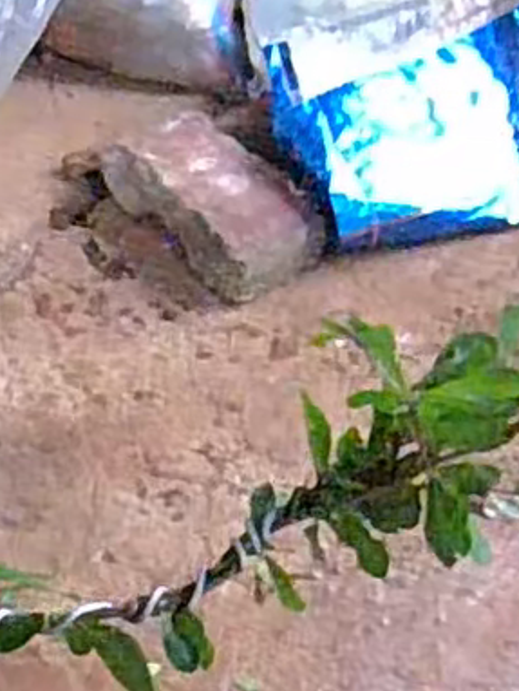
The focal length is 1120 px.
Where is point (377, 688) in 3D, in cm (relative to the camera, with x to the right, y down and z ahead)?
(7.0, 20.8, 70.5)

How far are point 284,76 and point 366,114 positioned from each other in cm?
9.8

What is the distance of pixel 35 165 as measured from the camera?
1.085 metres

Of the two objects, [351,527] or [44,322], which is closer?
[351,527]

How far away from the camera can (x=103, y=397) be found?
2.858 ft

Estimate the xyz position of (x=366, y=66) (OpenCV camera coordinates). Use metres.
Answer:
(0.096, -0.252, 1.003)

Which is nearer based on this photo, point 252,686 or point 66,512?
point 252,686

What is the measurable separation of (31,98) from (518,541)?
685mm

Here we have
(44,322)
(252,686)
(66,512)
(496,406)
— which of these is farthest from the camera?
(44,322)

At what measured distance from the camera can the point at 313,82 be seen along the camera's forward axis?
3.281 feet

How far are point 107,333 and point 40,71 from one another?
0.401 meters

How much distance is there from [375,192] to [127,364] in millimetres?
255

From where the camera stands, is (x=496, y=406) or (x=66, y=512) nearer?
(x=496, y=406)

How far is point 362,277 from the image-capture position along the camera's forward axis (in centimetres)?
97.3

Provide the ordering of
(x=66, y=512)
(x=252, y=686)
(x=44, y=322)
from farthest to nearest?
(x=44, y=322) → (x=66, y=512) → (x=252, y=686)

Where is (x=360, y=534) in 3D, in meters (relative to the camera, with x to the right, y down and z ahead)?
(0.031, 0.058, 0.352)

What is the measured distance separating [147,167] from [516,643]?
1.643 ft

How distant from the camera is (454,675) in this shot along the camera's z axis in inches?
27.98

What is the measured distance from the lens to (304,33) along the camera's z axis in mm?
1013

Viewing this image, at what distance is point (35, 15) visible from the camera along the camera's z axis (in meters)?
1.025

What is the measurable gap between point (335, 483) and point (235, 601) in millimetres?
410

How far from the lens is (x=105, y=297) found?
3.121 ft

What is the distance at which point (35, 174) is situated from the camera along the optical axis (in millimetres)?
1077
